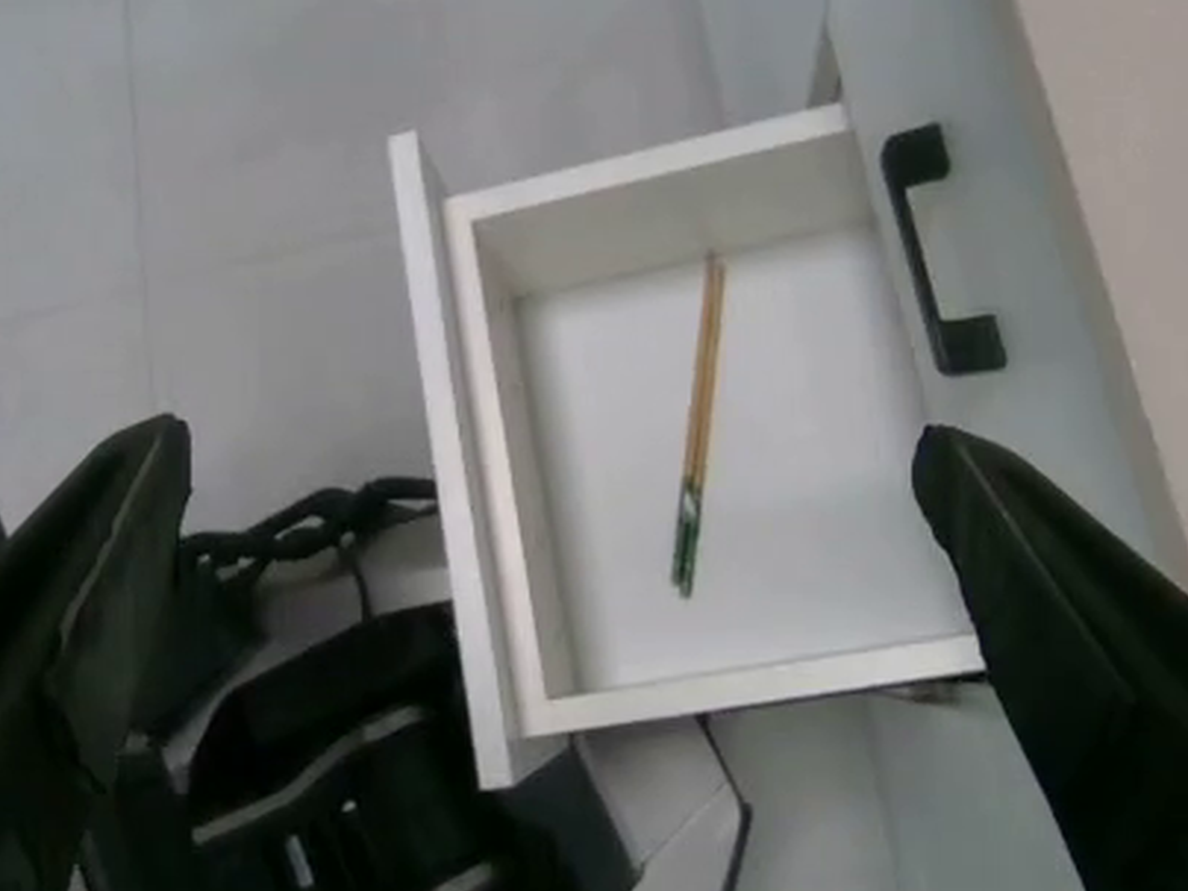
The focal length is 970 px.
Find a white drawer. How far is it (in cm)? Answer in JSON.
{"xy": [554, 257], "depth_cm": 66.5}
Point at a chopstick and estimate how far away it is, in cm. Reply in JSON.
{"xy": [716, 269], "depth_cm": 69.3}
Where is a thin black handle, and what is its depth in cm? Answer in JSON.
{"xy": [965, 339], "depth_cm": 37.8}
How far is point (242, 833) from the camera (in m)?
0.823
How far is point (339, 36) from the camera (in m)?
1.255
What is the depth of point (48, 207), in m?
1.357
